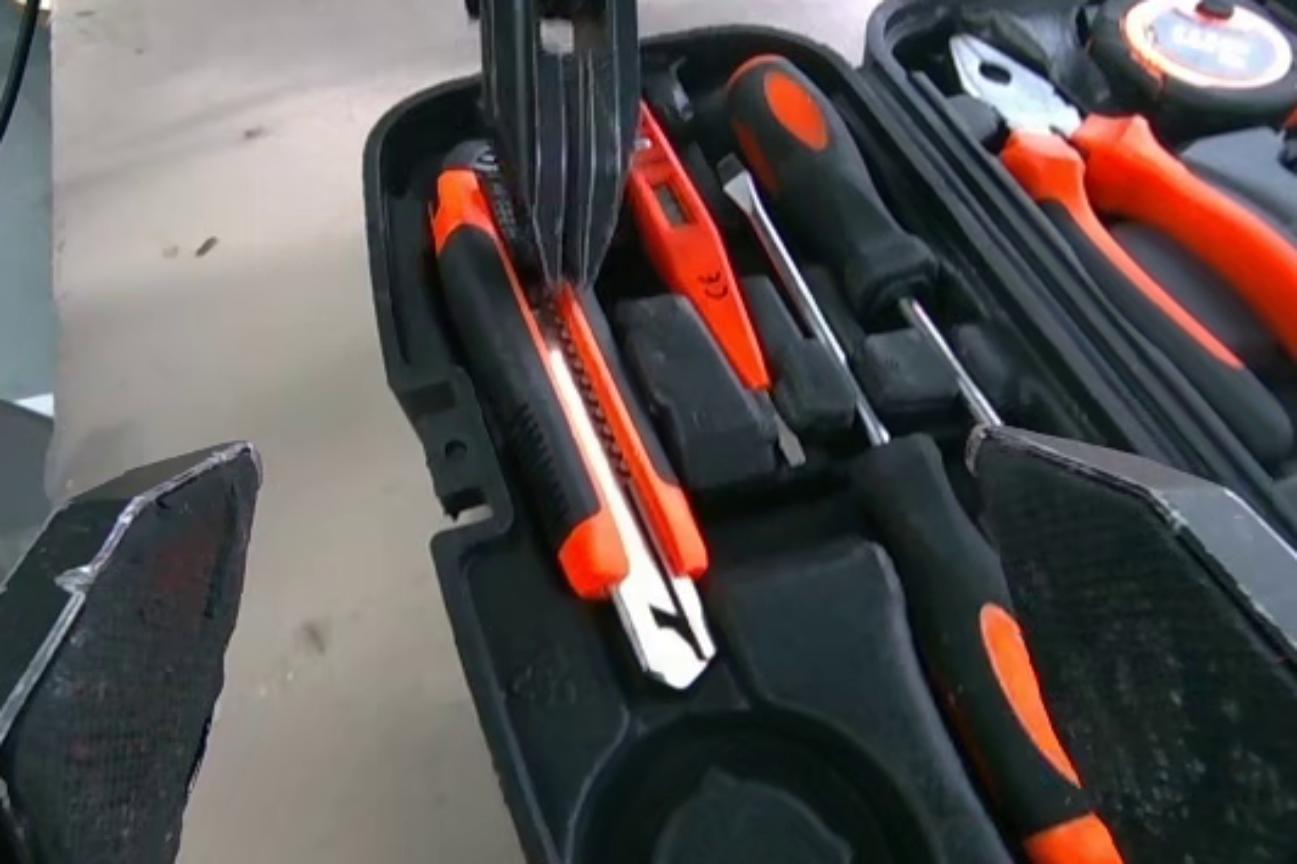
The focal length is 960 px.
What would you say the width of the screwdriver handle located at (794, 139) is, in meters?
0.025 meters
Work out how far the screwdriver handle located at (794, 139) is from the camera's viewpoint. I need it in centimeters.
24.5 centimeters
